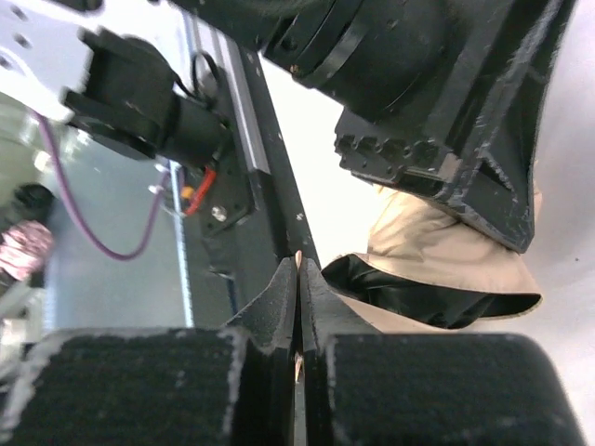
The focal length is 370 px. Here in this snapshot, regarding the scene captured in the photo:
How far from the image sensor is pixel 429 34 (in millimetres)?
127

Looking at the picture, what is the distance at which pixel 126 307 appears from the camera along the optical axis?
17.70 inches

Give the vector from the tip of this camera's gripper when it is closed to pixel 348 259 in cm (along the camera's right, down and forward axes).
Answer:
(2.7, 0.3, 3.2)

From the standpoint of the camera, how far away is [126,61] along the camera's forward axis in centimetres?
27.8

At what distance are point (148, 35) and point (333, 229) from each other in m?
0.51

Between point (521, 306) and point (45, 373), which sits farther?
point (521, 306)

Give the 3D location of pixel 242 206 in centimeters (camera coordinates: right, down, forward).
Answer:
(-5.2, -1.2, 34.3)

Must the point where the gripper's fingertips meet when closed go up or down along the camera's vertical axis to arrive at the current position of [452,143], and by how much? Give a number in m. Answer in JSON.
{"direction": "up", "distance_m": 0.045}

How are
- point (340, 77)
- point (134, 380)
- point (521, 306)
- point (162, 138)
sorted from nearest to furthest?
point (134, 380)
point (340, 77)
point (521, 306)
point (162, 138)

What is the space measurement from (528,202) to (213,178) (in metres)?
0.29

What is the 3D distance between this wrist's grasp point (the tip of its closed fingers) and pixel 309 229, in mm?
158

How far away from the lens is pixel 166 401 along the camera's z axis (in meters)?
0.03

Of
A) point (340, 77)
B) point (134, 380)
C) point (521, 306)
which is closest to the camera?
point (134, 380)

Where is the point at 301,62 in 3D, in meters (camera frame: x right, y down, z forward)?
(0.002, -0.056, 0.129)

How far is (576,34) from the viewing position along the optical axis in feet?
0.70

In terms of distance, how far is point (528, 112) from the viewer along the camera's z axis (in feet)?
0.48

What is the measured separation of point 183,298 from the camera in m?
0.38

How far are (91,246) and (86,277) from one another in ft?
0.16

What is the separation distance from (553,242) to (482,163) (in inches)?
3.78

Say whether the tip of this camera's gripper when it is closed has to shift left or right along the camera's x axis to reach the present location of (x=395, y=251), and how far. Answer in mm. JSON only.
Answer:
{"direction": "right", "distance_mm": 46}

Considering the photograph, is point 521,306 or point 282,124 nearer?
point 521,306

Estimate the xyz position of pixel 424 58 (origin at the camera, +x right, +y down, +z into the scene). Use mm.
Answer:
(46, -58, 131)

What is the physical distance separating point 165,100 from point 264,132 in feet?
0.36

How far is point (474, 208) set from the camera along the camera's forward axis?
147 mm

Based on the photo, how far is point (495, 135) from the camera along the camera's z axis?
0.14 metres

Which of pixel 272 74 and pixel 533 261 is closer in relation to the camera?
pixel 533 261

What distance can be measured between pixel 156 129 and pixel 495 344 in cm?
31.5
